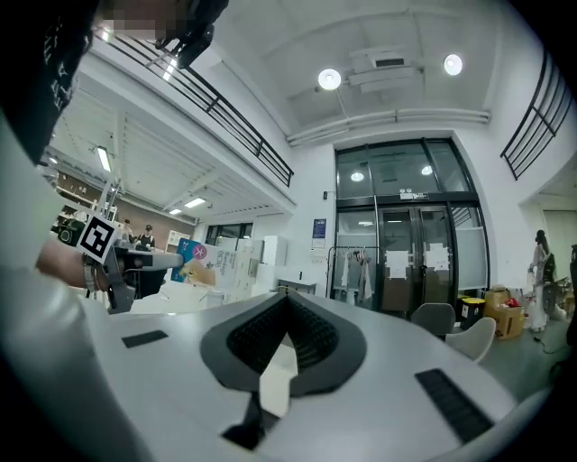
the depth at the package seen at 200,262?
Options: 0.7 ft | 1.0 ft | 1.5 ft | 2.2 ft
0.7 ft
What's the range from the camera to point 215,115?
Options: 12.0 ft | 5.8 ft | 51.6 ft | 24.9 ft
5.8 ft
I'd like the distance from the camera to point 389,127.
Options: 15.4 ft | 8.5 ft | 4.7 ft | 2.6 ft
8.5 ft
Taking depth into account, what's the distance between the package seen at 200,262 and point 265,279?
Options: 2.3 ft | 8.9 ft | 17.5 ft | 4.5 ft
8.9 ft
